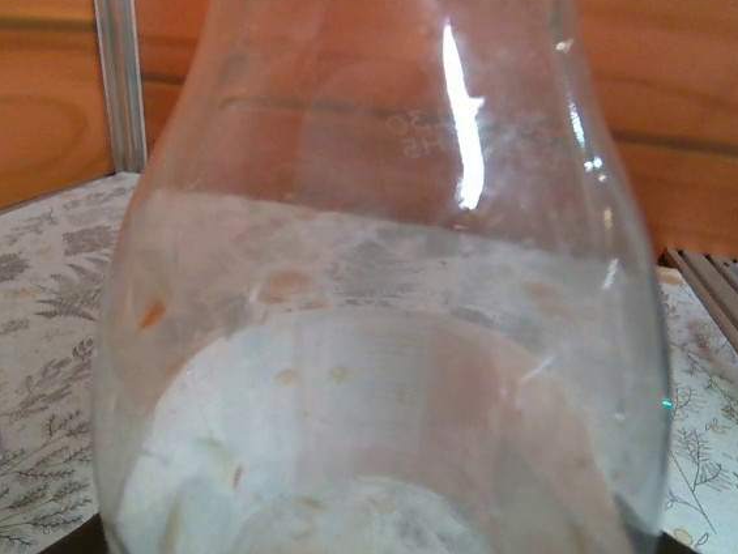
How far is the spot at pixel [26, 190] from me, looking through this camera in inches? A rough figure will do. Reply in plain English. Somewhere near 24 inches.
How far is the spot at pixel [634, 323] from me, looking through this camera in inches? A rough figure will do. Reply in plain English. Somewhere near 17 inches.
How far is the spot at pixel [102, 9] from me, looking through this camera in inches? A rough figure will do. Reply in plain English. Somewhere near 25 inches.
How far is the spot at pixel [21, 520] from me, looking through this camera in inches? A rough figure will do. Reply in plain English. Somewhere near 9 inches.
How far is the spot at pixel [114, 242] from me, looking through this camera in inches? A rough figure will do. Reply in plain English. Somewhere near 19 inches.
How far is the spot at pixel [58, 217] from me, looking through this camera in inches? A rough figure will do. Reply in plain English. Somewhere near 21 inches.
